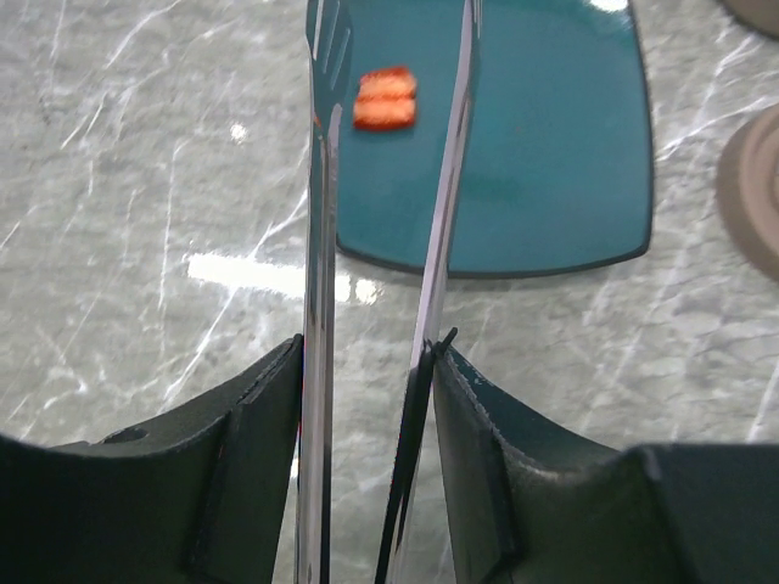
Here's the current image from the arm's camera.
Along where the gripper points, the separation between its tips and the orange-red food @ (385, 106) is 16.5 cm.
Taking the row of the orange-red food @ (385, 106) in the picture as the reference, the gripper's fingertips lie below it.
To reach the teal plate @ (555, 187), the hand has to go right.
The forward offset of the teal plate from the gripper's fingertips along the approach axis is 13.2 cm.
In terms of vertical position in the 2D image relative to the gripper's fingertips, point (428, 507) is further down.
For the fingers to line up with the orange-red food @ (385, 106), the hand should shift 0.2 cm right.
